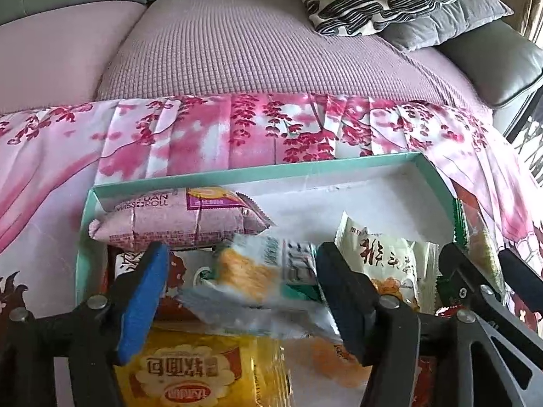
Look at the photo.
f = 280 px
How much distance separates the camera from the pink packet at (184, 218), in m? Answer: 0.156 m.
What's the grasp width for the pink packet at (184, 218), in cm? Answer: 3.6 cm.
